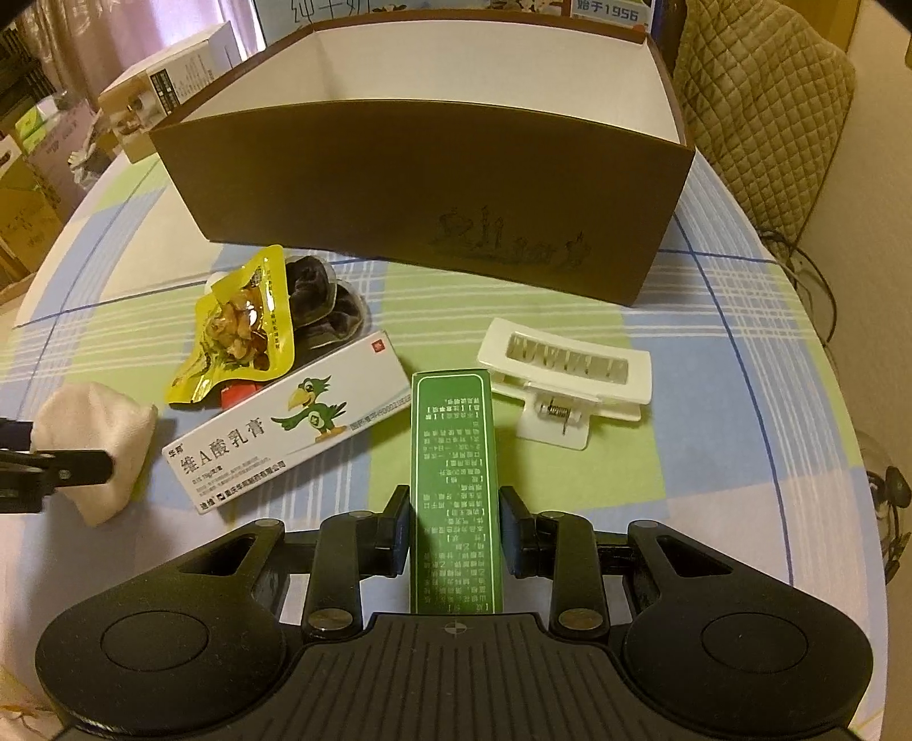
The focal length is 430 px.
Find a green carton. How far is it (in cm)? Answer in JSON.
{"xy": [454, 485], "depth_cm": 12.9}
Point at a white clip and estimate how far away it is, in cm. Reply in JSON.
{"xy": [562, 382], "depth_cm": 19.3}
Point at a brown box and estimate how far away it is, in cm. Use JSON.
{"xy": [422, 188], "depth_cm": 21.1}
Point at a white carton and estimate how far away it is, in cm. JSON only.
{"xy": [284, 428], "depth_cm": 18.5}
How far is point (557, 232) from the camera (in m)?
0.21
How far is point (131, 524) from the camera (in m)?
0.19
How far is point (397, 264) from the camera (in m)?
0.27
